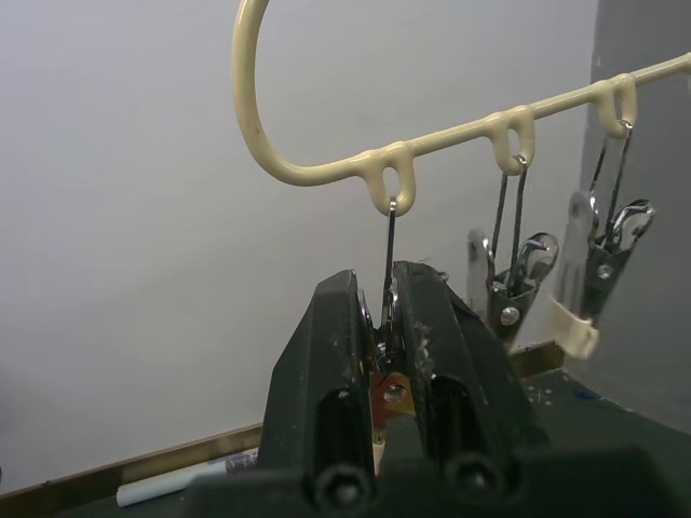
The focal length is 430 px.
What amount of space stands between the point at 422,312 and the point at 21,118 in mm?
816

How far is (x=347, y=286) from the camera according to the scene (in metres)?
0.093

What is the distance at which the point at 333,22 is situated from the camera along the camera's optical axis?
2.353 feet

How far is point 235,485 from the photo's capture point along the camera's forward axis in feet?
0.183

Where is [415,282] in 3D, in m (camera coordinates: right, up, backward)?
(0.014, -0.005, -0.090)

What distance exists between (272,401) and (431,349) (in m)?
0.027

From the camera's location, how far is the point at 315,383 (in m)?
0.067

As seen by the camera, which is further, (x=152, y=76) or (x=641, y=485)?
(x=152, y=76)

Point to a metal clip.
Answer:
(387,314)

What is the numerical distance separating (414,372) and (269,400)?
0.079ft

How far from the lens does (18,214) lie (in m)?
0.713

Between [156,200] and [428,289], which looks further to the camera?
[156,200]

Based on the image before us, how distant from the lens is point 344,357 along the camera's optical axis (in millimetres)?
70

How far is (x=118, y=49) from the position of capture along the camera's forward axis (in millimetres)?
657

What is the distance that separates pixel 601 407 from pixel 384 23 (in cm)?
86.1

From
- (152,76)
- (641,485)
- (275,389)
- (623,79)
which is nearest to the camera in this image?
(641,485)

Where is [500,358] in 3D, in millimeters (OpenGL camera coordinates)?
(26, -17, -71)

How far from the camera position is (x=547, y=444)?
0.202 feet
